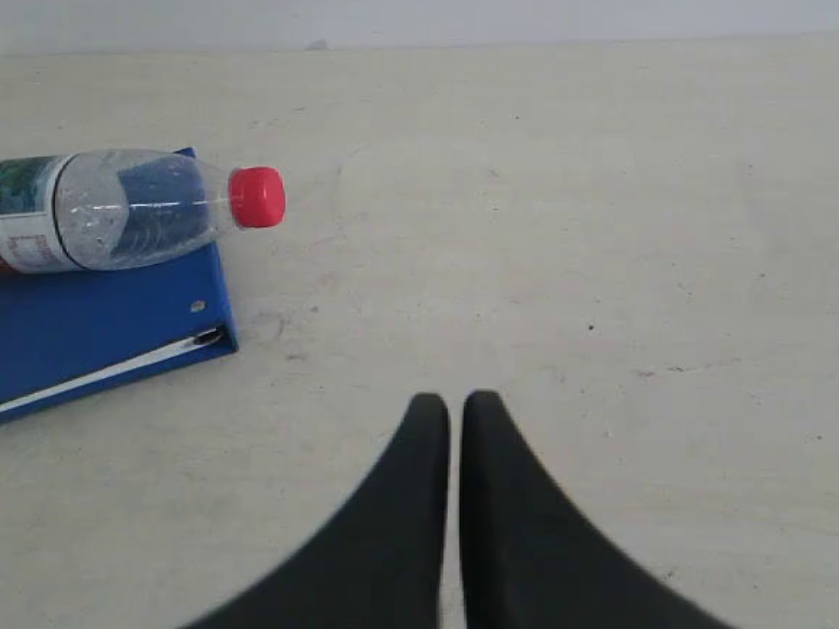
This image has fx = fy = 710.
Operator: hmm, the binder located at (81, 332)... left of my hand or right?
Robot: left
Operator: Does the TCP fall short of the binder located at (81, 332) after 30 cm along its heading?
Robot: no
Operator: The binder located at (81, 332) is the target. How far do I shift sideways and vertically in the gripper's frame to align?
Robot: left by 18.8 cm, then down by 9.2 cm
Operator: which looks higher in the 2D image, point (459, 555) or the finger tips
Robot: the finger tips
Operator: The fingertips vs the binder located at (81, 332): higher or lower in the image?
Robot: lower
